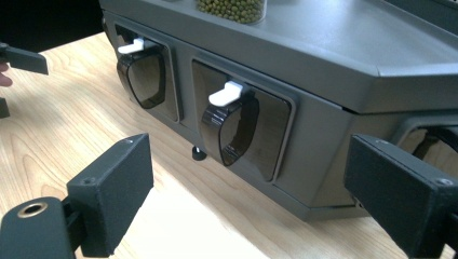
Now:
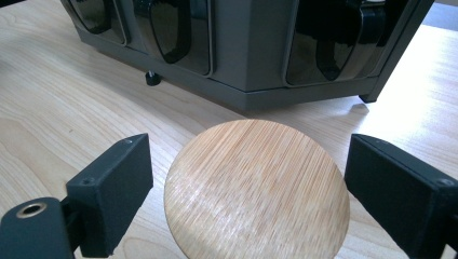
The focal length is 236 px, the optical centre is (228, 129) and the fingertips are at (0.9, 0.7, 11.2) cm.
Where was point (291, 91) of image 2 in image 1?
[357, 207]
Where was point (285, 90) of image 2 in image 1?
[350, 207]
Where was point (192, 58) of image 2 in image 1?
[254, 157]
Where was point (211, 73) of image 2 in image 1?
[274, 180]
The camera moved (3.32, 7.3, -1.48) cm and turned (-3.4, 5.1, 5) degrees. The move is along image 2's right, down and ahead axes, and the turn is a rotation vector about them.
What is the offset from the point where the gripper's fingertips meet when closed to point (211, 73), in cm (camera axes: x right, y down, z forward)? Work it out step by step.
Match in image 1: (274, 180)
Lens distortion: small
Corrected for the turn = (274, 180) rotated by (3.4, -5.1, -5) degrees = (256, 162)
Shift in y = 162 − 73 = 89 px
Pixels from centre = 162 − 129 = 33 px
Depth = (focal length × move down − pixels from centre × move ahead) ÷ shift = (236 × 7.3 − 33 × (-1.48)) ÷ 89 = (1722.8 − (-48.84)) ÷ 89 = 1771.64 ÷ 89 = 19.9 cm
Right of the camera = (x − centre x) × depth ÷ focal length = (211 − 228) × 19.9 ÷ 236 = -1.4 cm
Down from the camera = (y − centre y) × depth ÷ focal length = (73 − 129) × 19.9 ÷ 236 = -4.7 cm
Offset = (right, down, depth) − fingertips = (-1.4, -4.7, 19.9) − (0.9, 0.7, 11.2) = (-2.3, -5.4, 8.7) cm
Would closing now pinch that exact spot? no
